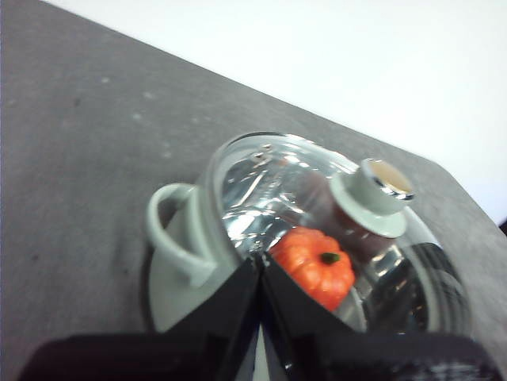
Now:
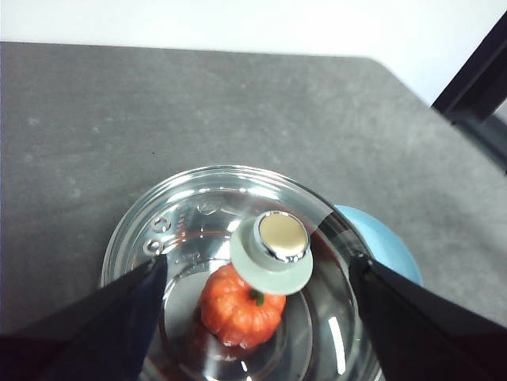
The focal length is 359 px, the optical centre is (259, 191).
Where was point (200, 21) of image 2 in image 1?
[299, 79]
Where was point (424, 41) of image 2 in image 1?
[491, 165]
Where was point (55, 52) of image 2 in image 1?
[178, 63]
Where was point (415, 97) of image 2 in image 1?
[479, 208]
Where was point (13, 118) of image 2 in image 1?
[133, 88]
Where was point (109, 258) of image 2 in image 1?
[218, 156]
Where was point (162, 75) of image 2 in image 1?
[256, 107]
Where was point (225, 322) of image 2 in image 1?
[292, 271]
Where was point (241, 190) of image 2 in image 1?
[327, 174]
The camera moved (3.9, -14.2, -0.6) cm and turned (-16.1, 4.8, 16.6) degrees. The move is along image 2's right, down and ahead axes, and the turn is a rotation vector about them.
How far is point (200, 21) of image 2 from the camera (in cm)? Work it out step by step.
Match in image 1: (299, 79)
Lens distortion: small
Without the rotation = (299, 79) rotated by (16.1, -4.8, -16.6) degrees = (218, -48)
Parallax in y = -48 - 21 = -69 px
Pixels from centre = -48 - 191 = -239 px
Depth = (focal length * move down - pixels from centre * move ahead) / parallax = (359 * (-14.2) - (-239) * (-0.6)) / (-69) = (-5097.8 - 143.4) / (-69) = -5241.2 / (-69) = 76.0 cm
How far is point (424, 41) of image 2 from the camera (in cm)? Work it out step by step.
Match in image 1: (491, 165)
Lens distortion: small
Without the rotation = (491, 165) rotated by (16.1, -4.8, -16.6) degrees = (436, -2)
Parallax in y = -2 - 41 = -43 px
Pixels from centre = -2 - 191 = -193 px
Depth = (focal length * move down - pixels from centre * move ahead) / parallax = (359 * (-14.2) - (-193) * (-0.6)) / (-43) = (-5097.8 - 115.8) / (-43) = -5213.6 / (-43) = 121.2 cm
